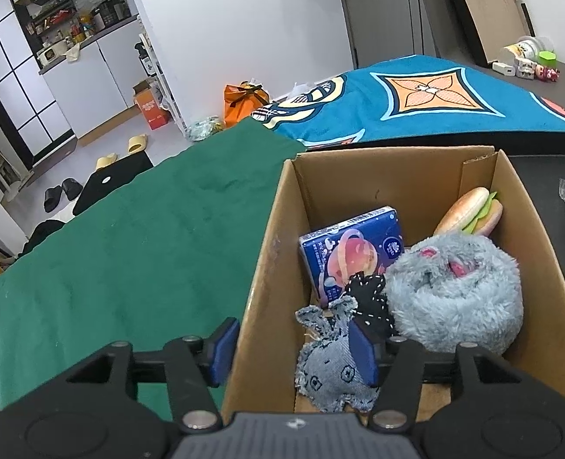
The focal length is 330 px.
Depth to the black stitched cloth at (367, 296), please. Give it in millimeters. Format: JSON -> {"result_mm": 188}
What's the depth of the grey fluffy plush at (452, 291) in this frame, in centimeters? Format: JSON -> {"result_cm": 14.3}
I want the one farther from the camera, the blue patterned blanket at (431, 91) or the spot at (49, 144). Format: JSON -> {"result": "spot at (49, 144)"}
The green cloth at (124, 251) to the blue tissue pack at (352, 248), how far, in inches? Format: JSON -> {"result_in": 11.4}
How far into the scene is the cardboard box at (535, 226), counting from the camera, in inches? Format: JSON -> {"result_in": 5.2}
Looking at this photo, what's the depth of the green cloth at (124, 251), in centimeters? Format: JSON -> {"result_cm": 36.8}
